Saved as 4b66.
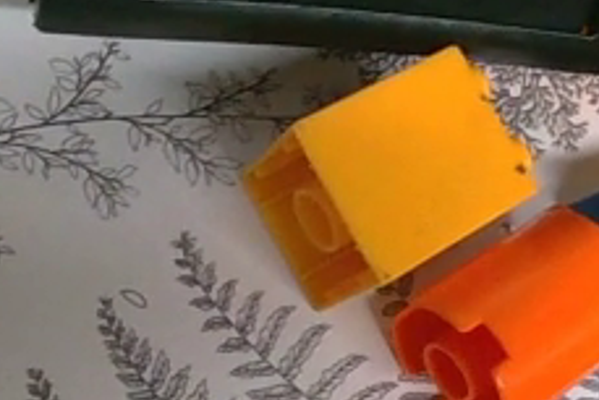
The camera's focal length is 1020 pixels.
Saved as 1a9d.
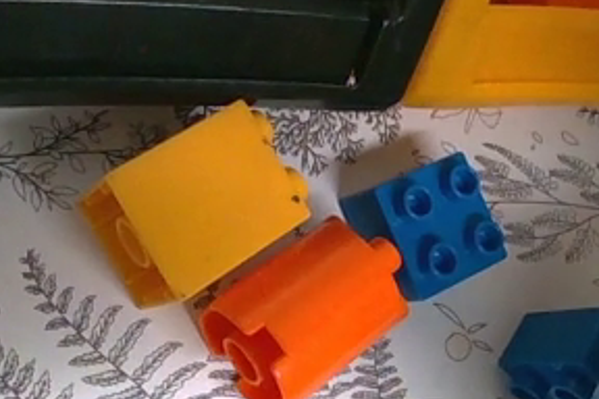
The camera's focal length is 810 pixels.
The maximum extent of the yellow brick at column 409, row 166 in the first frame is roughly 49 millimeters.
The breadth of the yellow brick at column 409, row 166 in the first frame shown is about 32 millimeters.
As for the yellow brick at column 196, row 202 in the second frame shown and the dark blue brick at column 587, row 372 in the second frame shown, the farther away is the dark blue brick.
